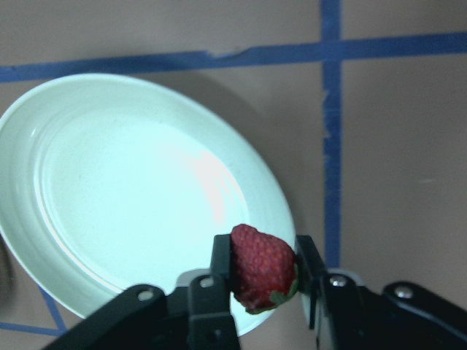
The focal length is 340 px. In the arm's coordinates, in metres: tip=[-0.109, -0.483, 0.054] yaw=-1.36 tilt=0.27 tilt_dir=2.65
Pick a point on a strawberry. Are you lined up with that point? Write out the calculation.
Strawberry: pixel (263, 271)
Going straight down, the gripper lands at: (264, 256)
Error right in the image ≈ 0.003 m
Error up in the image ≈ 0.011 m (as if seen from straight overhead; perspective puts the point's pixel below the landing spot)
Image right, in the arm's axes = (cos(yaw), sin(yaw)) = (cos(-1.36), sin(-1.36)) = (0.209, -0.978)
Image up, in the arm's axes = (-sin(yaw), cos(yaw)) = (0.978, 0.209)
Move = error right × image right + error up × image up = 0.003 × (0.209, -0.978) + 0.011 × (0.978, 0.209) = (0.011, -0.001) m
Target = tip + move = (-0.109, -0.483) + (0.011, -0.001) = (-0.098, -0.484) m
Length of the move = √(0.011² + (-0.001)²) = 0.011 m
Lined up (within 0.02 m)? 0.011 < 0.02, so yes
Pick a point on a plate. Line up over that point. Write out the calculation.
Plate: pixel (124, 176)
Going straight down, the gripper lands at: (264, 256)
Error right in the image ≈ -0.097 m
Error up in the image ≈ 0.011 m
Image right, in the arm's axes = (cos(yaw), sin(yaw)) = (cos(-1.36), sin(-1.36)) = (0.209, -0.978)
Image up, in the arm's axes = (-sin(yaw), cos(yaw)) = (0.978, 0.209)
Move = error right × image right + error up × image up = -0.097 × (0.209, -0.978) + 0.011 × (0.978, 0.209) = (-0.010, 0.097) m
Target = tip + move = (-0.109, -0.483) + (-0.010, 0.097) = (-0.119, -0.386) m
Length of the move = √((-0.010)² + 0.097²) = 0.098 m
Lined up before the move (within 0.02 m)? 0.098 ≥ 0.02, so no
